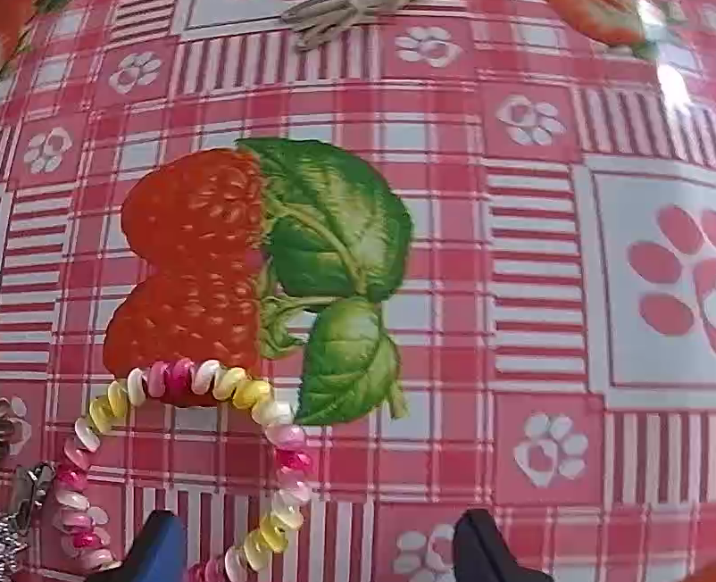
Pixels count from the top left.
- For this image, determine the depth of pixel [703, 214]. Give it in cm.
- About 14 centimetres.
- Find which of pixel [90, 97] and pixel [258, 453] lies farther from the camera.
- Pixel [90, 97].
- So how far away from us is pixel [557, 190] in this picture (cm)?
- About 15 centimetres.
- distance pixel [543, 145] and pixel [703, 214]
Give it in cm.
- About 5 centimetres.
